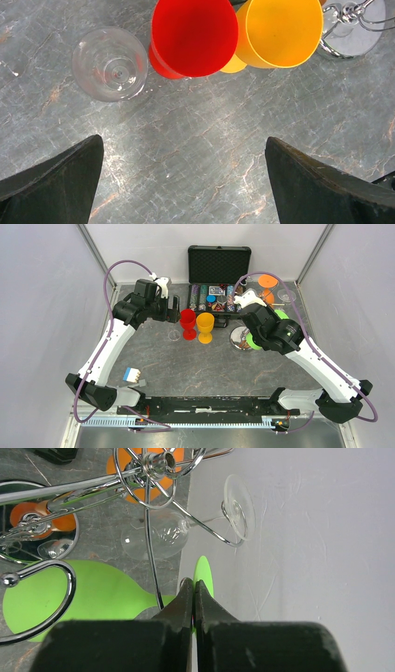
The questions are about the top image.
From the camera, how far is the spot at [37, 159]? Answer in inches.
14.8 in
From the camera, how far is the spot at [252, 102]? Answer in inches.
17.2 in
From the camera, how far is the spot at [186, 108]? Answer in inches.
16.4 in
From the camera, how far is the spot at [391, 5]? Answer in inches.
18.8 in
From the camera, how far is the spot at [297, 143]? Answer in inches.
18.1 in
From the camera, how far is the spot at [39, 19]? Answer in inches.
14.3 in
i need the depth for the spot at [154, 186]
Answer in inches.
16.3 in
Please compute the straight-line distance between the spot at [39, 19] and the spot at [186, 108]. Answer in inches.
9.3 in
